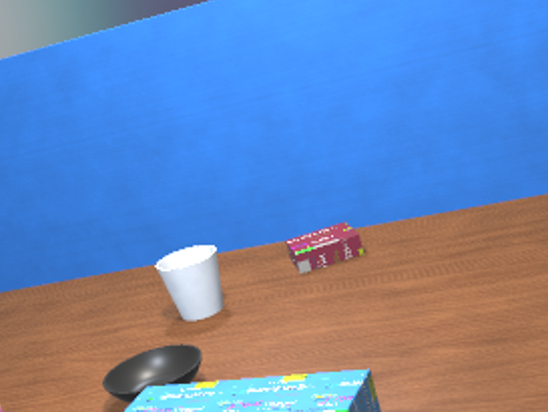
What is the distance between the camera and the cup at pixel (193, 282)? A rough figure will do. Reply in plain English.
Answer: The cup at pixel (193, 282) sits 124 cm from the camera.
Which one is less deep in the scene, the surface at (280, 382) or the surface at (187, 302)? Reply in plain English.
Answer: Between the surface at (187, 302) and the surface at (280, 382), the nearer to the camera turns out to be the surface at (280, 382).
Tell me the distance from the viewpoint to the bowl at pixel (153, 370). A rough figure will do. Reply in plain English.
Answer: From where the picture was taken, the bowl at pixel (153, 370) is about 111 cm away.
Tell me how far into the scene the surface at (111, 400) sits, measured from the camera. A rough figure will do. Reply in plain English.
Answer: The camera depth at the surface at (111, 400) is 109 cm.
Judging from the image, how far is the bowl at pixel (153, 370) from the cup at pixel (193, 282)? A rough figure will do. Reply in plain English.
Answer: Between the bowl at pixel (153, 370) and the cup at pixel (193, 282), the distance is 16 cm.
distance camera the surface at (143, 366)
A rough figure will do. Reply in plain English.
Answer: The camera's distance to the surface at (143, 366) comes out to 111 cm.
